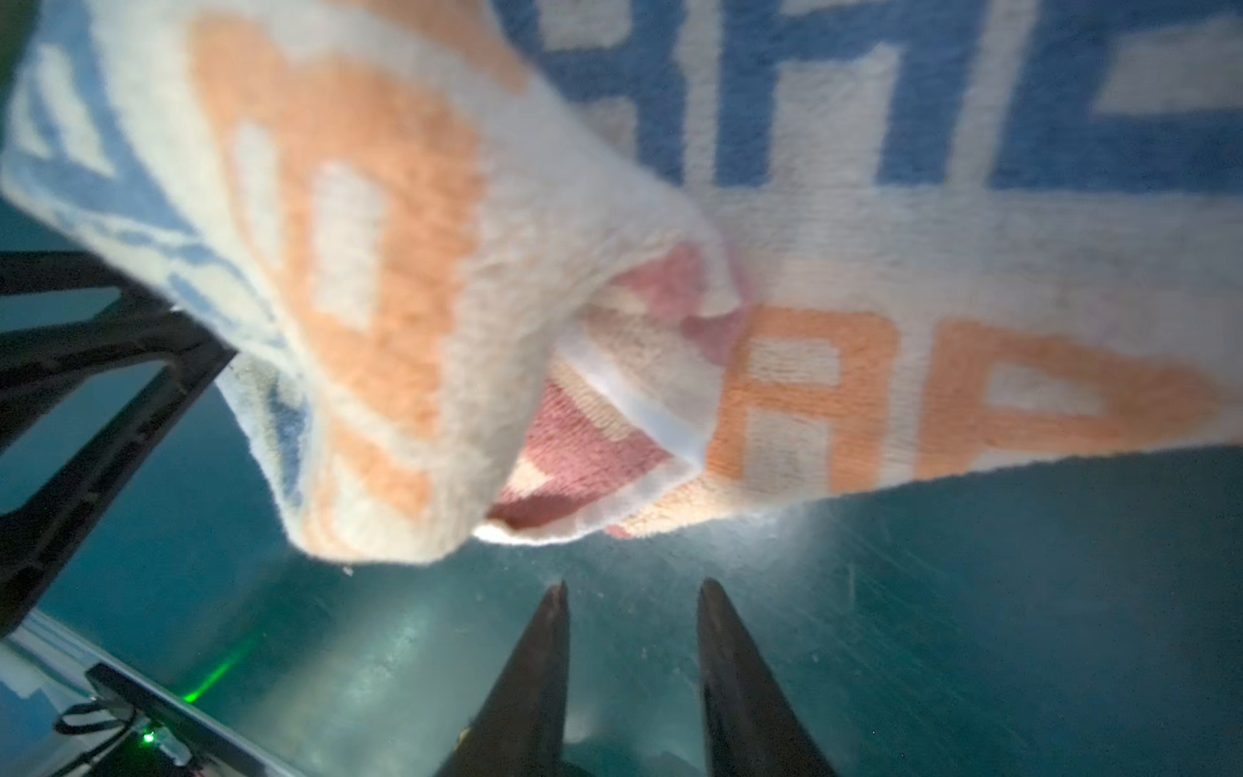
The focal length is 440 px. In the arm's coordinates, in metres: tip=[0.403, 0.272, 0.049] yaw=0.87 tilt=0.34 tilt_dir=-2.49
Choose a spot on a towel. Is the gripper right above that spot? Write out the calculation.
Towel: pixel (882, 228)
Spot straight below the gripper: (648, 532)
Error right in the picture ≈ 0.040 m
Error up in the picture ≈ 0.074 m
Picture right, in the arm's axes = (cos(yaw), sin(yaw)) = (cos(0.87), sin(0.87)) = (0.645, 0.764)
Picture up, in the arm's axes = (-sin(yaw), cos(yaw)) = (-0.764, 0.645)
Move = error right · picture right + error up · picture up = 0.040 · (0.645, 0.764) + 0.074 · (-0.764, 0.645) = (-0.031, 0.078) m
New position = tip + move = (0.403, 0.272) + (-0.031, 0.078) = (0.372, 0.350) m
Length of the move = √((-0.031)² + 0.078²) = 0.084 m
Lined up (within 0.02 m)? 0.084 ≥ 0.02, so no
